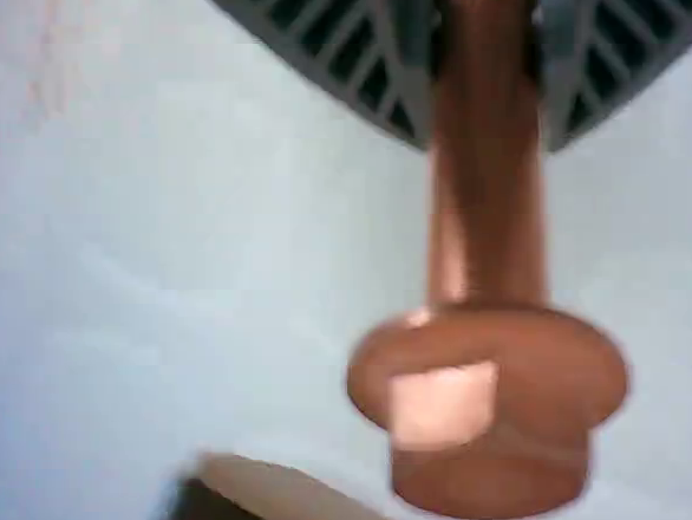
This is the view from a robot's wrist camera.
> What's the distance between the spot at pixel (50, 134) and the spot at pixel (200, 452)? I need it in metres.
~0.163 metres
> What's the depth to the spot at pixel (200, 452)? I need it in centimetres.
~26.8 centimetres
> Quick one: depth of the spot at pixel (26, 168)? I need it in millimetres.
~228 millimetres
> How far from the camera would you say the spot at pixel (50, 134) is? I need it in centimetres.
~22.7 centimetres
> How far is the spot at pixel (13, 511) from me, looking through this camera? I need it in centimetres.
~25.2 centimetres
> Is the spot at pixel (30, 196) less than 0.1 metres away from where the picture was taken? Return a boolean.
False
